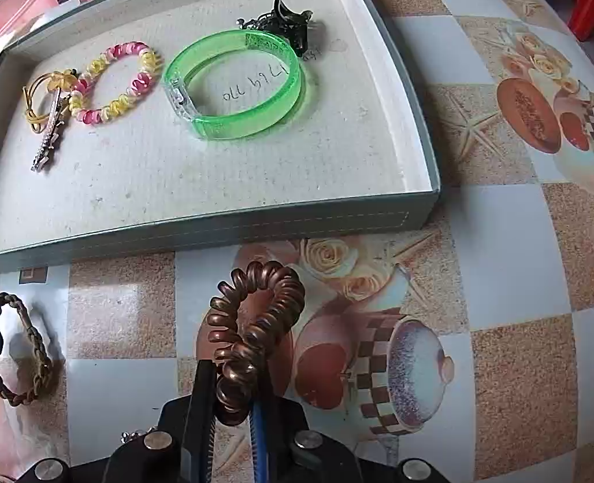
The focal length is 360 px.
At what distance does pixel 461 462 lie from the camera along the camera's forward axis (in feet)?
0.386

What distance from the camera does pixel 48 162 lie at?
184 mm

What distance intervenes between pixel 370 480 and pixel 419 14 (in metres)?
0.259

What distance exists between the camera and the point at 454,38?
191mm

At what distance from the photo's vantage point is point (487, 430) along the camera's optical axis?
0.121 m

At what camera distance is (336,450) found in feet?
0.226

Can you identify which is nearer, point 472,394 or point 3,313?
point 472,394

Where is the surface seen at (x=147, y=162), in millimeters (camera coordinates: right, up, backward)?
(-77, 44, -173)

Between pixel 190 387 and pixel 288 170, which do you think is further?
pixel 288 170

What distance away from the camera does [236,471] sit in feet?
0.405

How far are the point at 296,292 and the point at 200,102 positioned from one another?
12.2cm

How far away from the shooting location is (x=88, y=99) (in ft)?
0.644

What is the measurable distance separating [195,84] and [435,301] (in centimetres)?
16.9

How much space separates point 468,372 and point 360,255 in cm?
6.9

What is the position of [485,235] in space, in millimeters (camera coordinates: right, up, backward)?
(88, 5, -150)

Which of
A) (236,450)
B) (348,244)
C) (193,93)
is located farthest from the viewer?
(193,93)

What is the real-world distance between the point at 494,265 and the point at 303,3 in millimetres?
203

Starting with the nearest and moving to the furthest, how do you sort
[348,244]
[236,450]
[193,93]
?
[236,450] → [348,244] → [193,93]

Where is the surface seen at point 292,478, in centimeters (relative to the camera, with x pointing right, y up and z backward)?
(0.1, -5.0, -6.4)

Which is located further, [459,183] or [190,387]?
[459,183]

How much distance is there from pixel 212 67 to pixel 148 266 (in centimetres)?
12.3

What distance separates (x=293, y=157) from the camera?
16.6cm

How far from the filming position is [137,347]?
0.474ft
